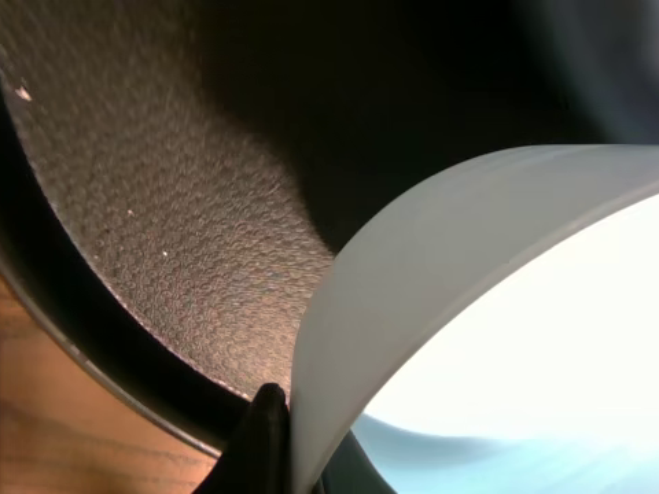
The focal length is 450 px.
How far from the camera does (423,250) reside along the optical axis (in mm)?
73

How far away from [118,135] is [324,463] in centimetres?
12.2

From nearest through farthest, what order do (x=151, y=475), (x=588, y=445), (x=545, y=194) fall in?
(x=545, y=194) → (x=588, y=445) → (x=151, y=475)

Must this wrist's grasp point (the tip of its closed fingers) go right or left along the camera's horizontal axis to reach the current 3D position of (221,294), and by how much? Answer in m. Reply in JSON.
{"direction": "left", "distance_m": 0.031}

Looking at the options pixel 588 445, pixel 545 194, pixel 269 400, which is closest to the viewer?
pixel 545 194

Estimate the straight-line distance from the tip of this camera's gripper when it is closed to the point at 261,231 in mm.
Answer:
75

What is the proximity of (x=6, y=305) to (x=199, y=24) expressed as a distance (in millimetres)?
124

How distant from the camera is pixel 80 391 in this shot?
0.174m

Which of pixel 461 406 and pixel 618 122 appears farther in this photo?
pixel 618 122

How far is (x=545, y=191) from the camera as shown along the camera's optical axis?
64 mm

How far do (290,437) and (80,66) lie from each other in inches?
4.92

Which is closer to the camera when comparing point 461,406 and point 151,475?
point 461,406

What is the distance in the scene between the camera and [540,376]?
12.5 cm

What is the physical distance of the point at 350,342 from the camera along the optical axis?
0.237 ft

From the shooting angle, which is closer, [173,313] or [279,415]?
[279,415]

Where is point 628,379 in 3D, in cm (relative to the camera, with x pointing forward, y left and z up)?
(12.1, -7.7, -3.4)

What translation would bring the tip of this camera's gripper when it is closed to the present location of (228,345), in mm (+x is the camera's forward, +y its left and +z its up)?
(75, 30, -4)

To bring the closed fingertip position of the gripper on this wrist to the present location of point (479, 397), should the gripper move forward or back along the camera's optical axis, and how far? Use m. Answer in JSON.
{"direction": "forward", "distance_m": 0.031}

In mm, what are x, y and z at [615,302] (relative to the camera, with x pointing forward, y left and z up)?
(115, -70, -14)

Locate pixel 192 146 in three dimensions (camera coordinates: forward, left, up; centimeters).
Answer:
(14.4, 4.5, 3.3)

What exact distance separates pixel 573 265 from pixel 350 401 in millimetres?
77

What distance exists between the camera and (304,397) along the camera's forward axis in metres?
0.078

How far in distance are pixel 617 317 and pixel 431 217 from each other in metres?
0.070

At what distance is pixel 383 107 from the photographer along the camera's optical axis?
148mm

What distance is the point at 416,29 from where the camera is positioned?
0.141 meters

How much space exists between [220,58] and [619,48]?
4.94 inches

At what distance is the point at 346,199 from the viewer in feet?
0.516
